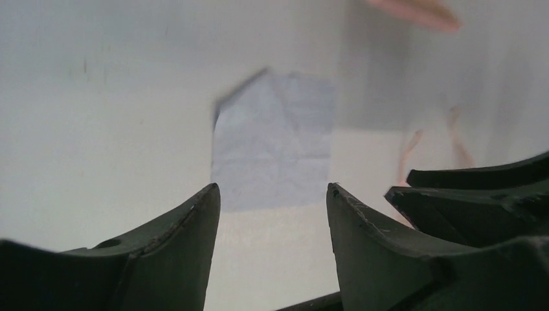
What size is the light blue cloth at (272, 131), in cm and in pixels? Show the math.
Actual size: about 13.8 cm
Endpoints: (267, 208), (277, 74)
Apparent size = sqrt((277 - 267)^2 + (208 - 74)^2) = 134 px
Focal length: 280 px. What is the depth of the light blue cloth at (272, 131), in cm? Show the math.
Distance = focal length * actual size / apparent size = 280 * 13.8 / 134 = 28.8 cm
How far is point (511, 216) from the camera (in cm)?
17.7
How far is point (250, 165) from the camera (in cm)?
28.0
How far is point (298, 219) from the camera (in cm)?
31.8
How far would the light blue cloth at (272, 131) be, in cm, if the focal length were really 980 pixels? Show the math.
Distance = focal length * actual size / apparent size = 980 * 13.8 / 134 = 100.9 cm
